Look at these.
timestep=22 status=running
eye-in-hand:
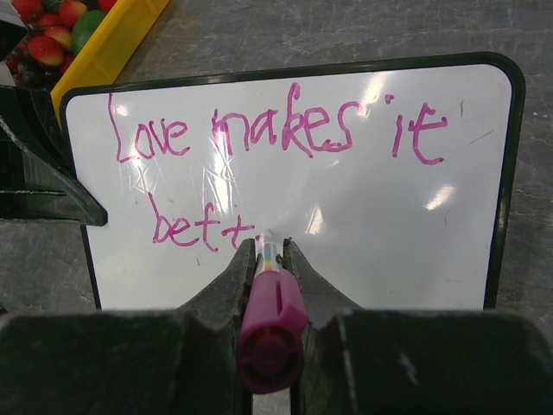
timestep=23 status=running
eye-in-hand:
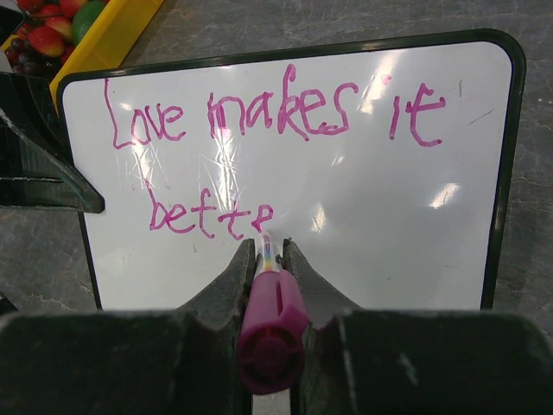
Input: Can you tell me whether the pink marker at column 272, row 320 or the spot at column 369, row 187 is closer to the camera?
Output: The pink marker at column 272, row 320
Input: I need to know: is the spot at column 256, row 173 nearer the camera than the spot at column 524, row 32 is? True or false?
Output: True
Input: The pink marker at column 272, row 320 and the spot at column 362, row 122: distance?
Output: Roughly 14.1 centimeters
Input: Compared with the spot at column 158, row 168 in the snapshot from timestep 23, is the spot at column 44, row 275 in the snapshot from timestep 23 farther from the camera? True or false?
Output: True
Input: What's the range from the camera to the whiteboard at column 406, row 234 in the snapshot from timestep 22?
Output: Roughly 19.2 centimeters
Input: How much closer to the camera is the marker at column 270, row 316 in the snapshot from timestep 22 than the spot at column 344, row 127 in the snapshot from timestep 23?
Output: 11.5 centimeters
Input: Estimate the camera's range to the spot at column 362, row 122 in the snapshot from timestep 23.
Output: Roughly 18.4 centimeters
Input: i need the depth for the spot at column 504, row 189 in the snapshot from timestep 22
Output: Roughly 17.3 centimeters
